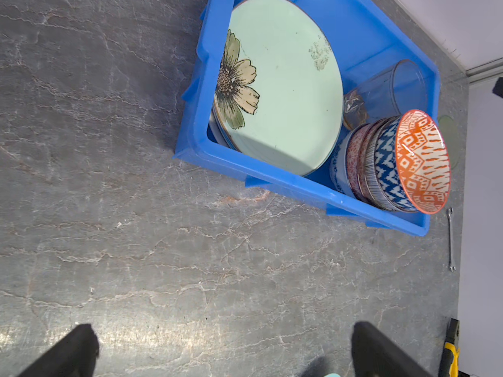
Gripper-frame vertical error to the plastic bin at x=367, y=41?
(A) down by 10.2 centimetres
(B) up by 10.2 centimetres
B
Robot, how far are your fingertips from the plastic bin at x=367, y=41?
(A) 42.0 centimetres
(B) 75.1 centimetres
A
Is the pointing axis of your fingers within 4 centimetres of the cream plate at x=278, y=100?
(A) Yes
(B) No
B
